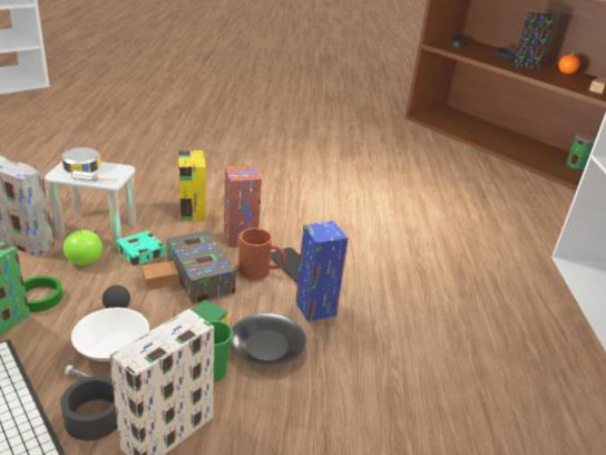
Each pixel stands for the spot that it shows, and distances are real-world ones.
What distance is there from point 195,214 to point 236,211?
0.180 meters

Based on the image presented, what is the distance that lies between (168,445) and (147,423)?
9.2cm

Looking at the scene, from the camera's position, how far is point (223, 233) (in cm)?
152.1

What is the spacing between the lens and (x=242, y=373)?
1.113 metres

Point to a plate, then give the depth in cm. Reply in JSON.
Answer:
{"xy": [267, 339], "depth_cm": 119.1}

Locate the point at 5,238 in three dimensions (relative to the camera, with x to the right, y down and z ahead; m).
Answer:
(-0.703, 0.025, 1.384)

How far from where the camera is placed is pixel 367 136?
217.0cm

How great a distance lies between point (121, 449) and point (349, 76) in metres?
2.203

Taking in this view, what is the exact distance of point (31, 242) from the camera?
53.04 inches

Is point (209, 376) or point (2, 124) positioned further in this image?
point (2, 124)

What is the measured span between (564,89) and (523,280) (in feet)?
2.484

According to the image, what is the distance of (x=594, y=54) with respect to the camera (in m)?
2.009

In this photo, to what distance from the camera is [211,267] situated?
1284mm

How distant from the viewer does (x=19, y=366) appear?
1.063 meters

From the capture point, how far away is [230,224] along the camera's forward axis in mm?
1432

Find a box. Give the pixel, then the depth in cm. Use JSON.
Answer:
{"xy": [202, 267], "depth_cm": 128.1}

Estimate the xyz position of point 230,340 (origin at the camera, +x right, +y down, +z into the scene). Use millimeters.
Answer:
(-131, 203, 1047)
